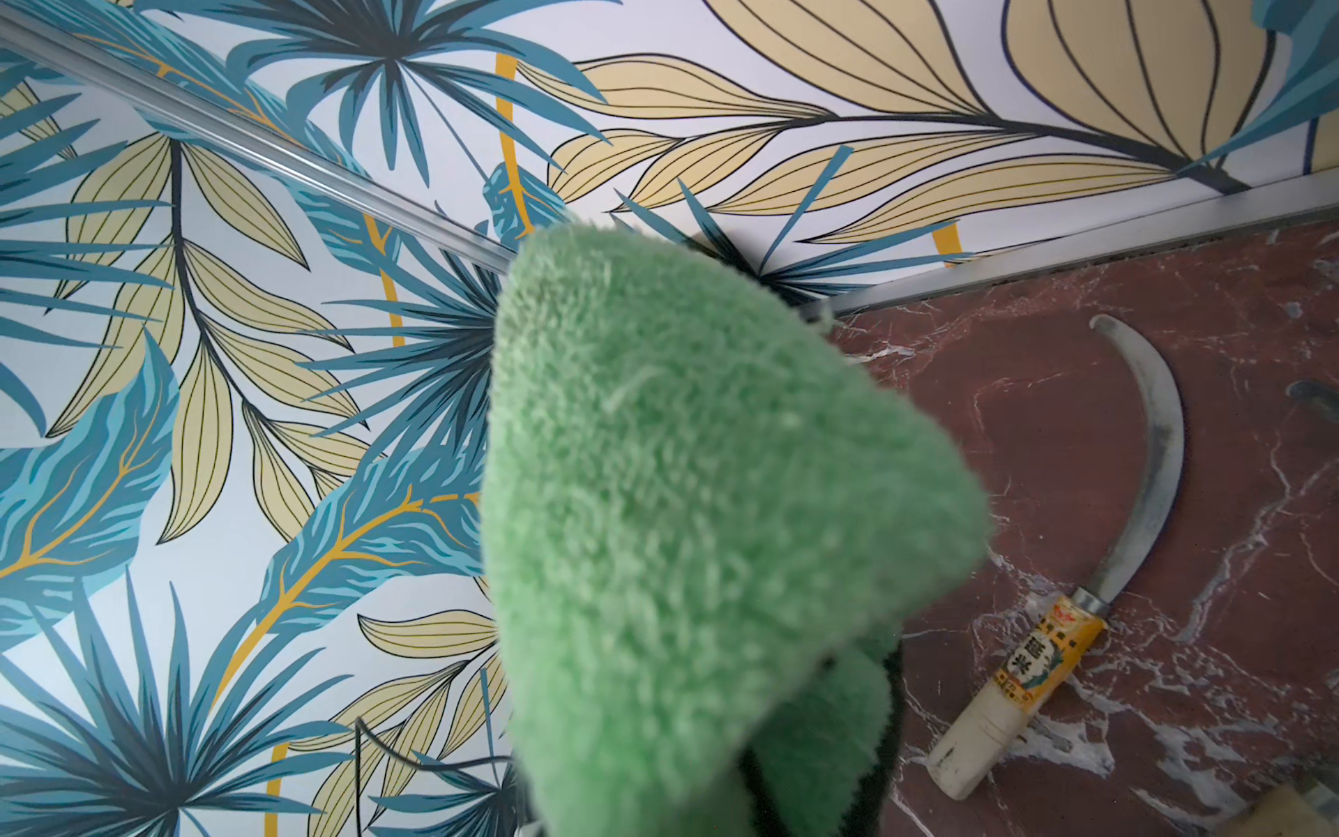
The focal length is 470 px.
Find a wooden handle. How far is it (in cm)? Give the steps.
Pixel: (973, 745)
Edges: (939, 786), (1083, 609)
Size in pixels = √((1083 - 939)² + (786 - 609)²) = 228 px
Actual size ≈ 12.6 cm
Depth = focal length · actual size / size in pixels = 470 · 12.6 / 228 = 26.0 cm
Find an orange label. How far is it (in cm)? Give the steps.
Pixel: (1048, 655)
Edges: (1009, 698), (1085, 612)
Size in pixels = √((1085 - 1009)² + (698 - 612)²) = 115 px
Actual size ≈ 6.0 cm
Depth = focal length · actual size / size in pixels = 470 · 6.0 / 115 = 24.5 cm
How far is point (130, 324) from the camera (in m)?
0.559
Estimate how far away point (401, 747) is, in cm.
70.2
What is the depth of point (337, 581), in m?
0.660
